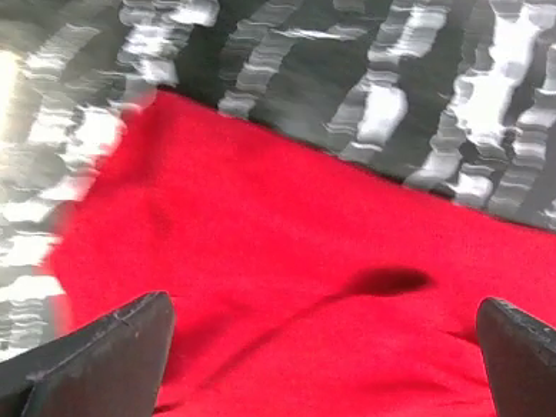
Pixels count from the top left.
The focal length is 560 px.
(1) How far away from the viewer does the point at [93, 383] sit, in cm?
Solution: I'd estimate 10.2 centimeters.
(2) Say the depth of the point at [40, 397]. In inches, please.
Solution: Looks like 3.3 inches.
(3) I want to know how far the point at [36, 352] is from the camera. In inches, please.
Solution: Looks like 4.0 inches.
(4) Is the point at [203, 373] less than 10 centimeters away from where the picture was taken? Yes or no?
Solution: No.
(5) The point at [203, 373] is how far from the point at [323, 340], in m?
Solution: About 0.063 meters, straight-line.
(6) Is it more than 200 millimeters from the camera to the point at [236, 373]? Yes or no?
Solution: Yes.
